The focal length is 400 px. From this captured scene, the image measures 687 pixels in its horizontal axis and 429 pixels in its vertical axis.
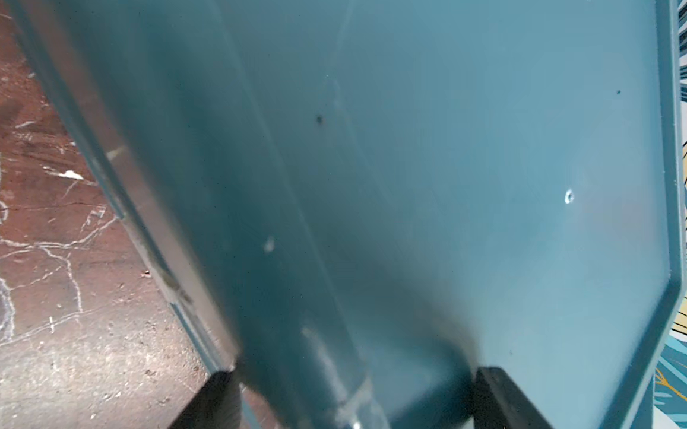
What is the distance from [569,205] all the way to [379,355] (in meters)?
0.07

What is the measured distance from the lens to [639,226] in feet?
0.49

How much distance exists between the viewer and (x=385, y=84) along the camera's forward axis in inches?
2.51

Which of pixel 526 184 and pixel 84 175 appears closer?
pixel 526 184

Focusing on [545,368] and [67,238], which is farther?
[67,238]

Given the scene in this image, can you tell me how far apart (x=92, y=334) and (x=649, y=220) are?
29.3 centimetres

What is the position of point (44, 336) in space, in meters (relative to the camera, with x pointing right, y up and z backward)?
(-0.168, -0.062, -0.238)

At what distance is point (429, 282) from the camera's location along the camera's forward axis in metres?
0.08

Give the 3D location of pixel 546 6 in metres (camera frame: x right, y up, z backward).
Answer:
(0.049, 0.047, -0.088)

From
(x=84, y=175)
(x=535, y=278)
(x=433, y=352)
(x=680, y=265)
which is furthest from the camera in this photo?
(x=84, y=175)

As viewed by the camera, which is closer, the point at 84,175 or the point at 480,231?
the point at 480,231

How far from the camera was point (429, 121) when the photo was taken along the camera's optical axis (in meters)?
0.07

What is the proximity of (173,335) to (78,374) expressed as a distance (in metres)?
0.05

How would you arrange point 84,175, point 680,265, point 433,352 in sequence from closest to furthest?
point 433,352 → point 680,265 → point 84,175

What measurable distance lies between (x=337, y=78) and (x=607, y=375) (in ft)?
0.49

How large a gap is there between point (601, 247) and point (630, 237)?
26 mm

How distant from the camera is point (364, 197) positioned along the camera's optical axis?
6.7cm

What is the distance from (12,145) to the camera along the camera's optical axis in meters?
0.21

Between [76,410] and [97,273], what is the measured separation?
7.7 cm

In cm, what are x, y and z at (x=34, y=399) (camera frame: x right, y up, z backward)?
(-17.3, -9.5, -24.2)

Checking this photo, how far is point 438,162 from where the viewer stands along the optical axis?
7.6 centimetres

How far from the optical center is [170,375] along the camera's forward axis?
286 millimetres

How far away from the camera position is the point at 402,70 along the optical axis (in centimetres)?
6.5
